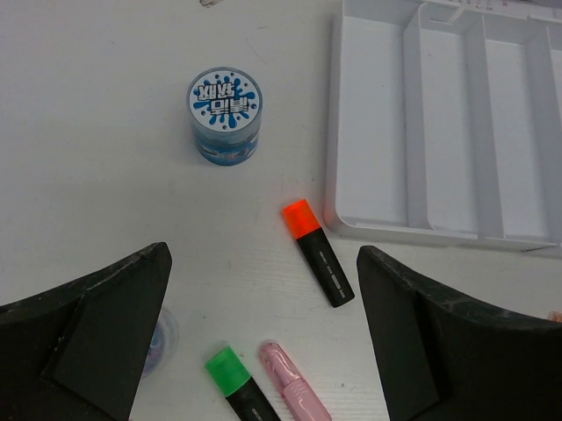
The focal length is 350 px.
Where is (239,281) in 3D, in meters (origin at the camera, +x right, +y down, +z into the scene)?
(-0.032, 0.063, 0.319)

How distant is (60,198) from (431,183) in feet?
1.21

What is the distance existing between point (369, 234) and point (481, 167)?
0.16 meters

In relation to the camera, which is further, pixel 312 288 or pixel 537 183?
pixel 537 183

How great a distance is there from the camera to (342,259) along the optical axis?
335 millimetres

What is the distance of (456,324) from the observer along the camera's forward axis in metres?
0.07

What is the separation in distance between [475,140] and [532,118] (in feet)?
0.28

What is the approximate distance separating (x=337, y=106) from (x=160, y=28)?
21.5 centimetres

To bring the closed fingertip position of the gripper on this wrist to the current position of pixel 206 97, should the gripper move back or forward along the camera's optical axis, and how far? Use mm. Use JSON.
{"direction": "forward", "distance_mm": 136}

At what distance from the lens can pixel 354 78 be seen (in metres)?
0.39

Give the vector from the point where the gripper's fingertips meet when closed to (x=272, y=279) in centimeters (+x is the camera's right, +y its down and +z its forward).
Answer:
(0.4, 4.4, 17.3)

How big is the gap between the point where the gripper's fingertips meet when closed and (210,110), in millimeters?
174

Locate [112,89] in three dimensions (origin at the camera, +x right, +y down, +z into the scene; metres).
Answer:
(-0.166, -0.128, 0.351)

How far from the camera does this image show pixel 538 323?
2.52 inches

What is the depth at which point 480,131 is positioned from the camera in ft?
1.26

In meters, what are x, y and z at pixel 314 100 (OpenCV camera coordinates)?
(0.044, -0.124, 0.375)

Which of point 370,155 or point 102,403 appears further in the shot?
point 370,155

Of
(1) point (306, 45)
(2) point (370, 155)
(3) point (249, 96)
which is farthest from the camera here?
(1) point (306, 45)

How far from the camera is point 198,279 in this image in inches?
12.40

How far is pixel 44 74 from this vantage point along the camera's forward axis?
1.138 feet

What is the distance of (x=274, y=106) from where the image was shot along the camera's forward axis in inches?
14.47

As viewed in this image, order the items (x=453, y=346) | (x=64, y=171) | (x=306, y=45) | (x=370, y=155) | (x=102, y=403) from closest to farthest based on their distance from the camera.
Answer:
1. (x=453, y=346)
2. (x=102, y=403)
3. (x=64, y=171)
4. (x=370, y=155)
5. (x=306, y=45)

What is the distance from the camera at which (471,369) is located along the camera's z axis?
62 mm

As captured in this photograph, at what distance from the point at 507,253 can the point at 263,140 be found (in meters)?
0.28

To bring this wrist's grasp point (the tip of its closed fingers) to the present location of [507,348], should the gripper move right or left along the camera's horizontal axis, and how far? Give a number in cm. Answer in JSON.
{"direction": "right", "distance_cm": 4.1}

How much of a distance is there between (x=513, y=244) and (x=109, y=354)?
0.37 m

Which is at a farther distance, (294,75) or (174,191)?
(294,75)
